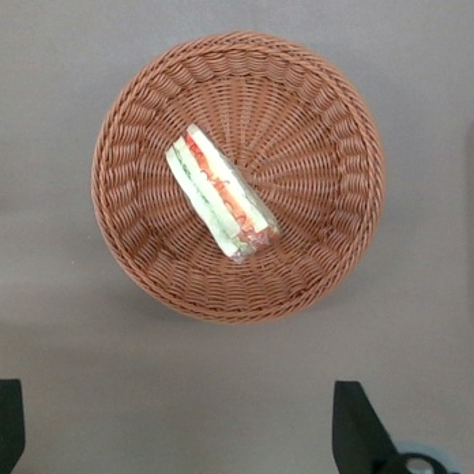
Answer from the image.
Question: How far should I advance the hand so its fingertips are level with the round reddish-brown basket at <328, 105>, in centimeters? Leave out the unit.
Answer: 39

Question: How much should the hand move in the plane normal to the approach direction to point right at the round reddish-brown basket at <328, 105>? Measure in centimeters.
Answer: right 12 / up 10

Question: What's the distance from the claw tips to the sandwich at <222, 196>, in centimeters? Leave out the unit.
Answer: 33

